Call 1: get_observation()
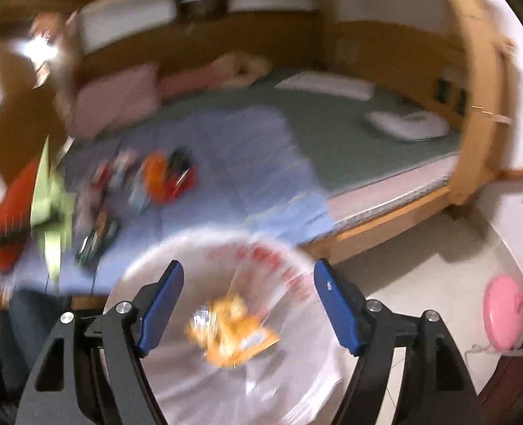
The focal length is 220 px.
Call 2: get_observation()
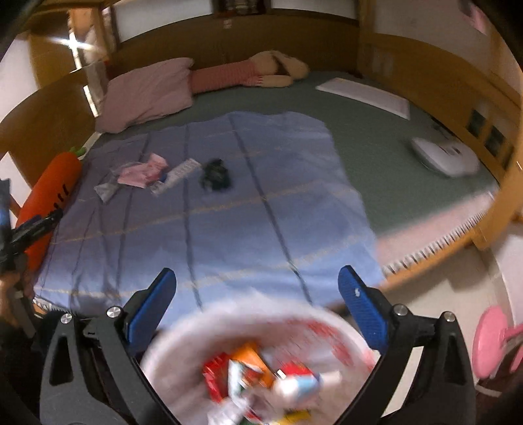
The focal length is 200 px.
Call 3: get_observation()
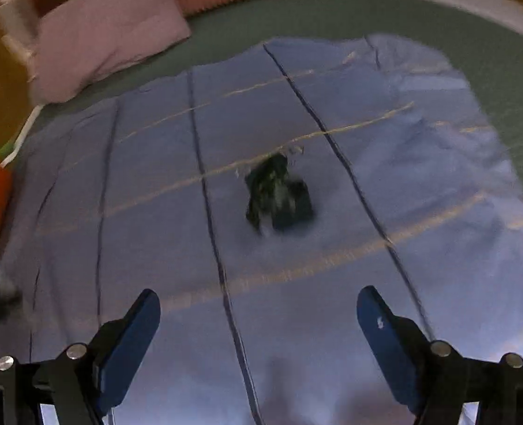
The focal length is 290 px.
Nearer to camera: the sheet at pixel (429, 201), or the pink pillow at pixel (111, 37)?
The sheet
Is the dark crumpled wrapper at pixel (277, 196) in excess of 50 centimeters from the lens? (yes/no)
No
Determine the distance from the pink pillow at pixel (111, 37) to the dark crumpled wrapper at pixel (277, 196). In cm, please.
About 73.7 centimeters
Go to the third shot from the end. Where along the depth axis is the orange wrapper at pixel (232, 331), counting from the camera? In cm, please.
About 28.7 centimeters
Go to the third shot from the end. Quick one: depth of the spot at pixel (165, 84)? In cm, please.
About 99.8 centimeters
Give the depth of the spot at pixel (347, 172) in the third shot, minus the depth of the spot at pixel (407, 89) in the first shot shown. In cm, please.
-56.2 centimeters
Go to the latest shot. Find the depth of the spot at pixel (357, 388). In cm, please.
About 19.5 centimeters
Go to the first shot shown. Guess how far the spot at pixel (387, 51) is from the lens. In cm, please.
About 85.3 centimeters
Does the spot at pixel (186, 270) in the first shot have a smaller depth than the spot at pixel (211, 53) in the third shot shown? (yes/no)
Yes
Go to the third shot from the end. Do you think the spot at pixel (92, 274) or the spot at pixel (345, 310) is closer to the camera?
The spot at pixel (345, 310)
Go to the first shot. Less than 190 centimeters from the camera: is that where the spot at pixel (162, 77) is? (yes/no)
Yes
